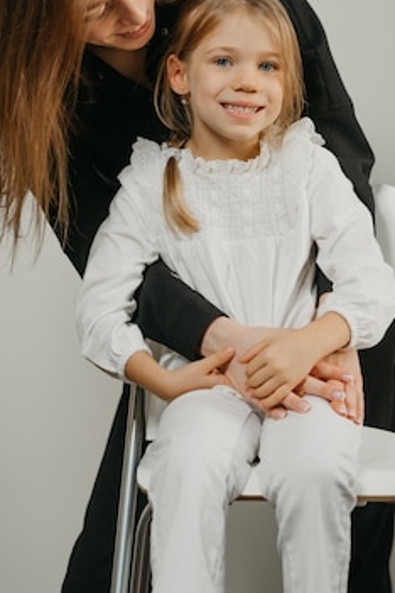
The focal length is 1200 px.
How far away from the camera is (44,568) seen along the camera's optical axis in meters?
2.10

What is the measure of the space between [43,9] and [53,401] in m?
0.90

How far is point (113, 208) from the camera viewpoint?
1529 mm

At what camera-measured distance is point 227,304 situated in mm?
1447

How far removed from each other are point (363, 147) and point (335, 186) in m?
0.12

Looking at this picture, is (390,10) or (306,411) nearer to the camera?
(306,411)

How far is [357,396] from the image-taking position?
4.41 ft

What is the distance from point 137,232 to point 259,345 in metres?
0.27

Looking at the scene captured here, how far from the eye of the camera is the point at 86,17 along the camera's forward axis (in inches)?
52.9

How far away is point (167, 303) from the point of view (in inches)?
55.2

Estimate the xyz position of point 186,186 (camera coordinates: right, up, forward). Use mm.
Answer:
(-14, 138, 1503)

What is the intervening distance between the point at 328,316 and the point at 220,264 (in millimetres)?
169

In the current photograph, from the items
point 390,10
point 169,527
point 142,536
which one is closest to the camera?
point 169,527

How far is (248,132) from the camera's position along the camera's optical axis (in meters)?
1.45

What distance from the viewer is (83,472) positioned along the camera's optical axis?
2.07 metres

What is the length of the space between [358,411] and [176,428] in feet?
0.69

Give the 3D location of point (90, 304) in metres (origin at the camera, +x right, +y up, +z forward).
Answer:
(-0.13, -0.01, 1.46)

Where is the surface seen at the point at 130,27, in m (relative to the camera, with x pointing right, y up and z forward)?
(-0.08, 0.31, 1.37)

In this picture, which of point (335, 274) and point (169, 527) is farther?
point (335, 274)

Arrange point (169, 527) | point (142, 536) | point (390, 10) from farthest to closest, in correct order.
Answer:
point (390, 10), point (142, 536), point (169, 527)

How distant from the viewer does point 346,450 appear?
1.24 meters

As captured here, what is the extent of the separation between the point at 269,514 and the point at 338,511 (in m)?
0.89

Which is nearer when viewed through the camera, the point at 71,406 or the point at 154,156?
the point at 154,156
